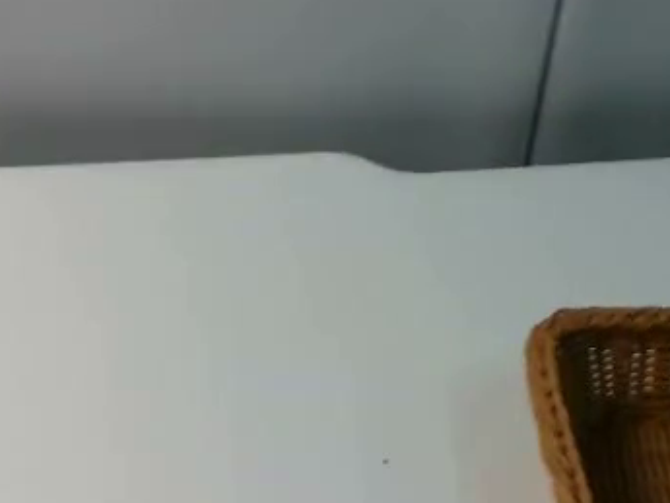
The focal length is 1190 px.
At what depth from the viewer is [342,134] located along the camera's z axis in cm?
86.8

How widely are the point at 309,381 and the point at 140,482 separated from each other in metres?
0.111

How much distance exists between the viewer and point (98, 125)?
0.841 meters

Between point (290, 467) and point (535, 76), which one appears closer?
point (290, 467)

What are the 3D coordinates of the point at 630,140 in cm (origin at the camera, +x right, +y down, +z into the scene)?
(22.2, -8.3, 90.4)

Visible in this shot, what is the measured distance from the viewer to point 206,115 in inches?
33.22

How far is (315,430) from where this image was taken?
62.4cm

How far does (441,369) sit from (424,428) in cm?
4.5

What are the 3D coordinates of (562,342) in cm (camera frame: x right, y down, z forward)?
(11.6, 4.7, 60.4)

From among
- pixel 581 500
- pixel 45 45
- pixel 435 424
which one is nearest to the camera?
pixel 581 500

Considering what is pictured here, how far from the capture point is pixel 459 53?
32.69 inches

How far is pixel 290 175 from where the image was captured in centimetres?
79.2

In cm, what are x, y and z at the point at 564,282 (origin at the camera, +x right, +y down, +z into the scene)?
(14.0, 1.9, 72.4)

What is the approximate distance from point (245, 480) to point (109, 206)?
0.237 meters

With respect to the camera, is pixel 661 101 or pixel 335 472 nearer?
pixel 335 472

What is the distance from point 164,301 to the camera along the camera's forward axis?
695mm

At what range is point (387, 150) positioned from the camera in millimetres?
883

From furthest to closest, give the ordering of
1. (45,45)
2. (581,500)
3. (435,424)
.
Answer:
(45,45), (435,424), (581,500)

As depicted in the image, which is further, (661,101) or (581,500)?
(661,101)

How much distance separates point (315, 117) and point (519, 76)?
0.146 metres

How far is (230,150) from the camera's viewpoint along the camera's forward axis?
34.13 inches

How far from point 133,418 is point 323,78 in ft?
1.012

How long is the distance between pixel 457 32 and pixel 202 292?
0.262 metres
